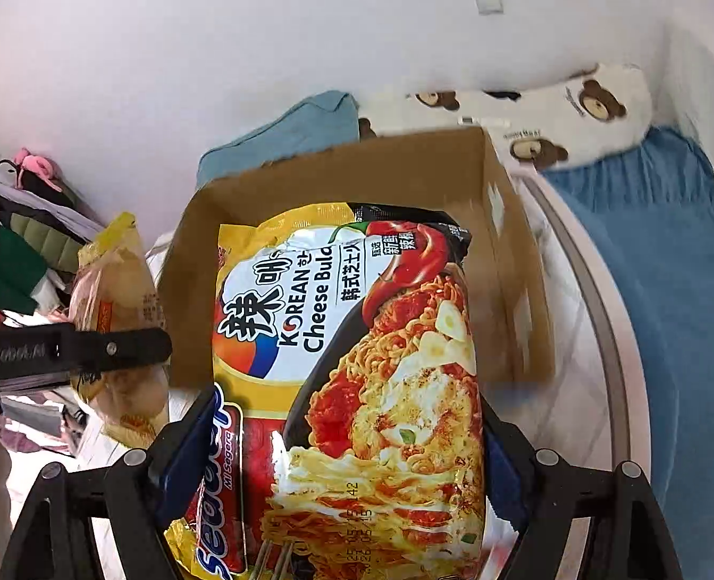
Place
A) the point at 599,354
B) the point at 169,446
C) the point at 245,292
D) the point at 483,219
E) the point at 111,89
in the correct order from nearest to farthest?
the point at 169,446 < the point at 245,292 < the point at 599,354 < the point at 483,219 < the point at 111,89

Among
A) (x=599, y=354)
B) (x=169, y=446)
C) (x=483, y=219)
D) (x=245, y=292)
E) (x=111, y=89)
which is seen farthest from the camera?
(x=111, y=89)

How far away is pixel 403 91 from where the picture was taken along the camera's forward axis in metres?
0.94

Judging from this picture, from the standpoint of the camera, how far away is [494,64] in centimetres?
79.3

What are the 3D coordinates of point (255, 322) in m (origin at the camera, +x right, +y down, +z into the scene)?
(-0.031, 0.010, 0.099)

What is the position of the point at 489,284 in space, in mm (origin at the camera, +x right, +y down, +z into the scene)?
(120, -6, 284)

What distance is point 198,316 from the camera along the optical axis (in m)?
0.32

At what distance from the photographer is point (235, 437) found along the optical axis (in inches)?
3.37

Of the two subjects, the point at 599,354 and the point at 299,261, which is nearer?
the point at 299,261

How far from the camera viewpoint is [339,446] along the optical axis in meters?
0.08

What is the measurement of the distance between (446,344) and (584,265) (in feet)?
0.85

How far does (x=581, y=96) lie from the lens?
0.66 m

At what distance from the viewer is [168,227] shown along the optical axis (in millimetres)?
1601

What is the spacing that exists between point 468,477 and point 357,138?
3.267ft

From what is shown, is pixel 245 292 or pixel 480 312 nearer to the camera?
pixel 245 292

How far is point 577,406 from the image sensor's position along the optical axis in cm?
20.4

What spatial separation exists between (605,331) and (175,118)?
4.615 feet

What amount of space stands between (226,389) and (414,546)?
0.238ft

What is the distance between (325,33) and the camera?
77.7 cm

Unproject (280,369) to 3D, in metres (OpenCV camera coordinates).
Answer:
(-0.022, 0.023, 0.092)

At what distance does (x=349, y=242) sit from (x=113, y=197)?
1.87 m

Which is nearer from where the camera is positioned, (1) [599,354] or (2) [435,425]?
(2) [435,425]

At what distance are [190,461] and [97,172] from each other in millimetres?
1811
